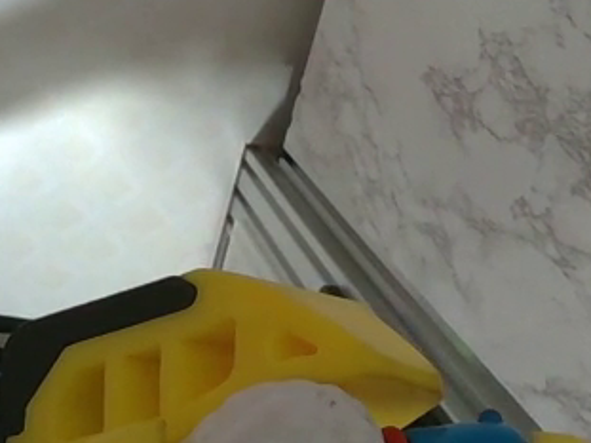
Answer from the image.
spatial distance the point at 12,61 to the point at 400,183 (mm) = 326
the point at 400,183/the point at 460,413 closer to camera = point at 460,413
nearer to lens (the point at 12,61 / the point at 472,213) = point at 472,213
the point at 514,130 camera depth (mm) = 376
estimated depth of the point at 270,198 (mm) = 645
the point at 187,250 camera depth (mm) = 733
